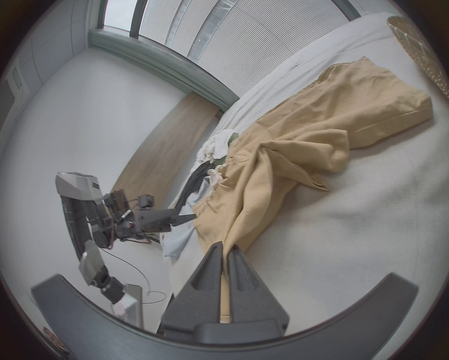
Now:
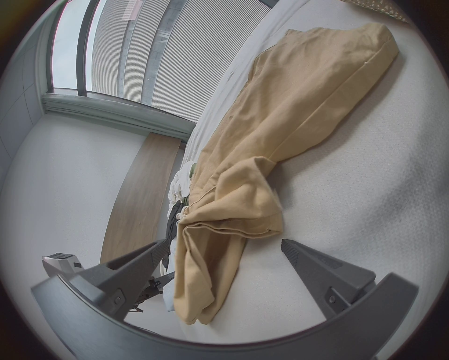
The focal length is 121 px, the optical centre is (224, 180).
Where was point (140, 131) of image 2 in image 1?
[182, 87]
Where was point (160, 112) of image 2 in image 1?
[208, 75]
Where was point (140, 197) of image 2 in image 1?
[166, 148]
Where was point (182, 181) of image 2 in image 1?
[218, 144]
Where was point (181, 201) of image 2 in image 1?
[211, 162]
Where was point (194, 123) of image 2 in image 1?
[238, 96]
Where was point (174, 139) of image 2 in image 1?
[213, 105]
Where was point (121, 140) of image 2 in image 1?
[162, 90]
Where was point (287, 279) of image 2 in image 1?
[318, 230]
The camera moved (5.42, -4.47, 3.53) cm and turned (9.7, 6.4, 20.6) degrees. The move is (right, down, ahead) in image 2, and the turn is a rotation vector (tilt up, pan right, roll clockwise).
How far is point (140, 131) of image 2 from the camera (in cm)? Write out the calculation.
Match in image 1: (182, 87)
Lens distortion: too large to triangulate
Depth ≈ 116.7 cm
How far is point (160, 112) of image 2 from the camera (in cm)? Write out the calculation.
Match in image 1: (208, 75)
Lens distortion: too large to triangulate
Depth ≈ 107.7 cm
